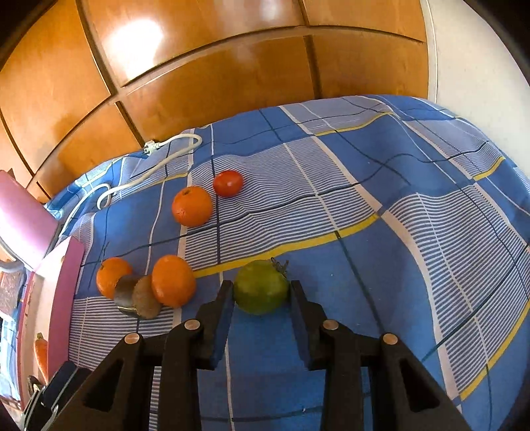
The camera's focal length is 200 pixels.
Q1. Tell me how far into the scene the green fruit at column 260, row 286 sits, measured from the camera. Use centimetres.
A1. ~10.5 centimetres.

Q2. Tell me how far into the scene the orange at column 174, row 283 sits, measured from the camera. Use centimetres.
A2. ~12.5 centimetres.

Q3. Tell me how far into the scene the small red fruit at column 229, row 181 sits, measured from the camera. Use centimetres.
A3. ~19.2 centimetres.

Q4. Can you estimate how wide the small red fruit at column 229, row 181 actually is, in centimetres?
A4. ~3.0 centimetres.

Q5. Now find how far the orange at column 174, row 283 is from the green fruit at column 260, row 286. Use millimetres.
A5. ~62 millimetres.

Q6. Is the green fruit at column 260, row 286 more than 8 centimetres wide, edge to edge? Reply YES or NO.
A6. NO.

